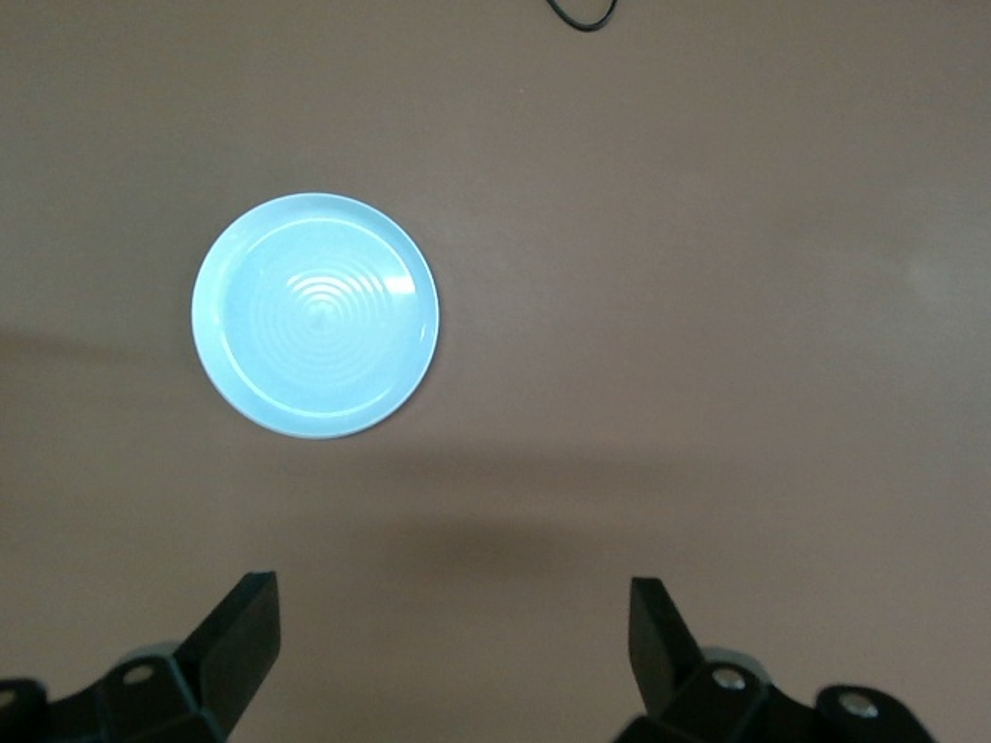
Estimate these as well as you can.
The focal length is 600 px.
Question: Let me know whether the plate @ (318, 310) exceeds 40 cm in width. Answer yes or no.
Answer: no

